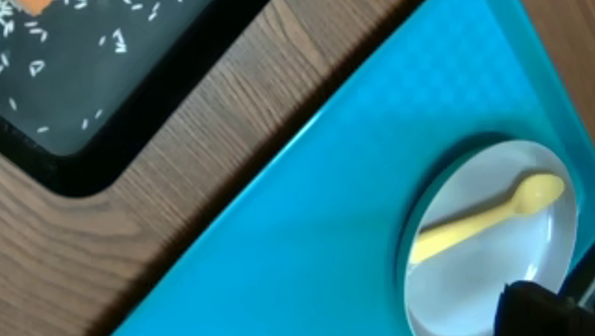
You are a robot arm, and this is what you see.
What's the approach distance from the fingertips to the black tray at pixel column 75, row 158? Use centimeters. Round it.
21 centimeters
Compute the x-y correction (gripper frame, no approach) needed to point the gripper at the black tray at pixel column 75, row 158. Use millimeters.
left 76 millimeters, down 110 millimeters
